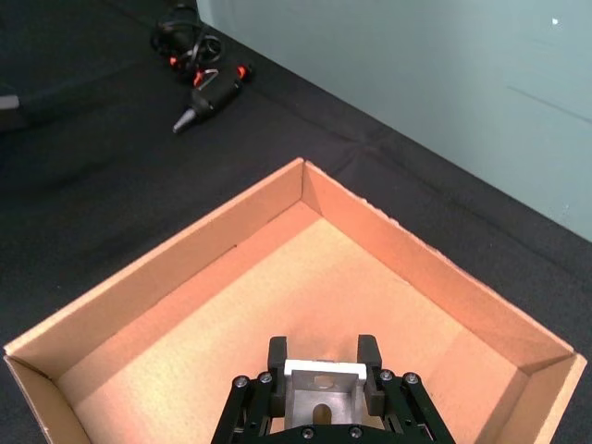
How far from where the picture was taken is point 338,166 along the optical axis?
31.7 cm

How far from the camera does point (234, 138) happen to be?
33.5 cm

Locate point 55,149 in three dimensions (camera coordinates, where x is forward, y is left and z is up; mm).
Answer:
(314, 209, 64)

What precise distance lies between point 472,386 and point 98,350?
0.216 metres

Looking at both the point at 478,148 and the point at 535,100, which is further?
the point at 478,148

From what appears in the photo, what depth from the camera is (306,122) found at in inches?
13.94

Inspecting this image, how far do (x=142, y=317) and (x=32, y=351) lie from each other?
0.058m

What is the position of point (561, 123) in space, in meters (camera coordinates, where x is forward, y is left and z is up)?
(0.488, -0.360, 0.135)

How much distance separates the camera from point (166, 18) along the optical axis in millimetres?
380

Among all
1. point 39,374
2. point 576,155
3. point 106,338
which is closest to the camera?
point 39,374

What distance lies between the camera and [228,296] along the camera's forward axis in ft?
0.769

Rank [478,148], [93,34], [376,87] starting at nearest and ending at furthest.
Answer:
[93,34]
[478,148]
[376,87]

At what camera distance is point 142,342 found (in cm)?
21.3

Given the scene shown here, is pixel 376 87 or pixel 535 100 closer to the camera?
pixel 535 100

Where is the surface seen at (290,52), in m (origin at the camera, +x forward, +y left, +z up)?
(0.811, 0.010, 0.382)

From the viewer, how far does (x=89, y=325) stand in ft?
0.640

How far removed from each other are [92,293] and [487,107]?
1.898ft

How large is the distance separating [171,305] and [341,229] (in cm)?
12.8

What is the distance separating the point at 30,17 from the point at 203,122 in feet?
1.084

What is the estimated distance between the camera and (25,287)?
9.15 inches

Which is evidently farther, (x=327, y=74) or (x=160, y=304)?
(x=327, y=74)

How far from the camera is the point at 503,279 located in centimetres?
25.4

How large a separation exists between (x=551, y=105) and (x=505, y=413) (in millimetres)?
452
